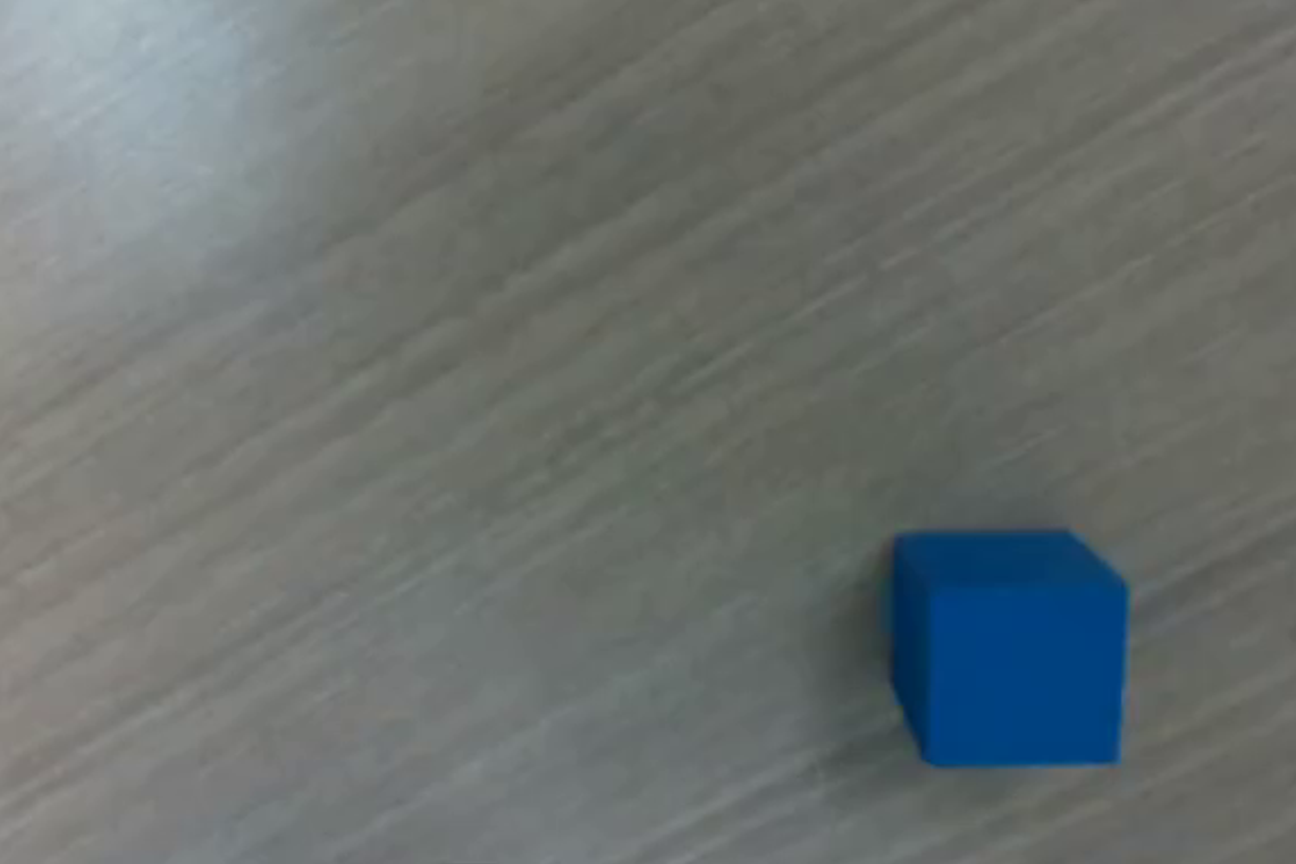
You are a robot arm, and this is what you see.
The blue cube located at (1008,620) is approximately 3.3 cm in width.
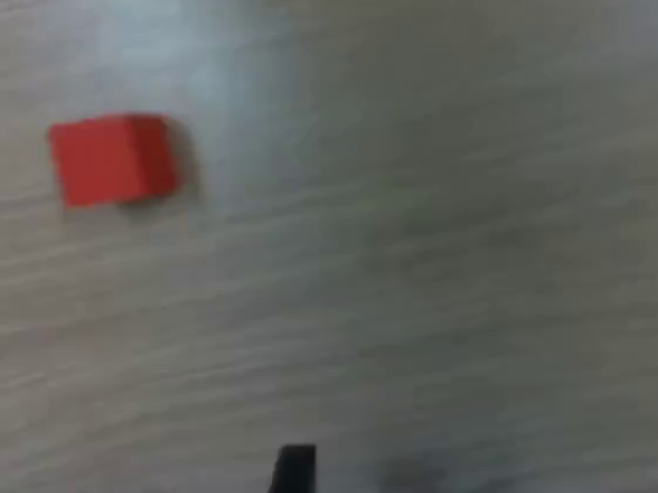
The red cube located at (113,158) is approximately 3.3 cm in width.
